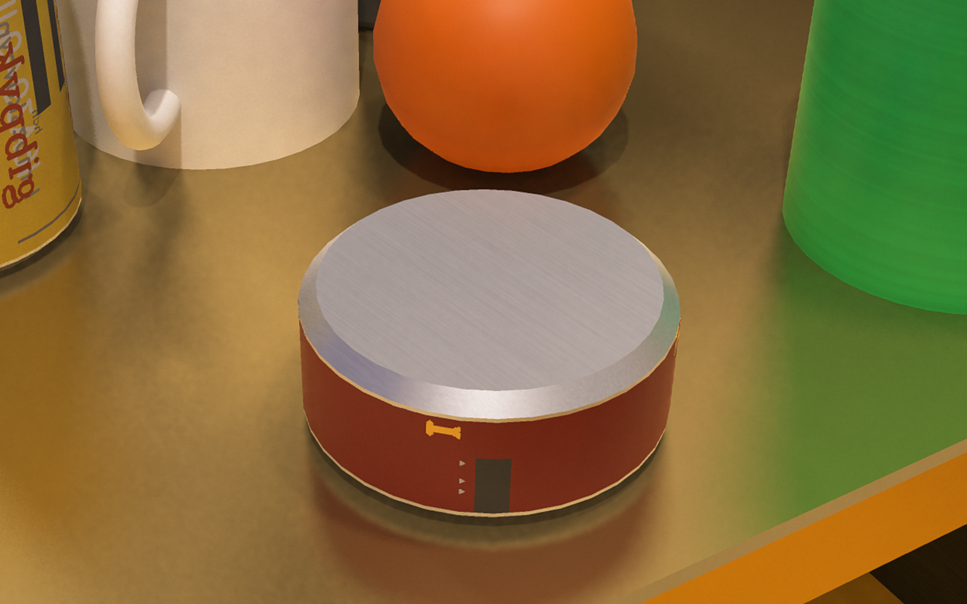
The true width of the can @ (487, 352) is 8.1 cm.
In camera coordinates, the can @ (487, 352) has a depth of 34.4 cm.
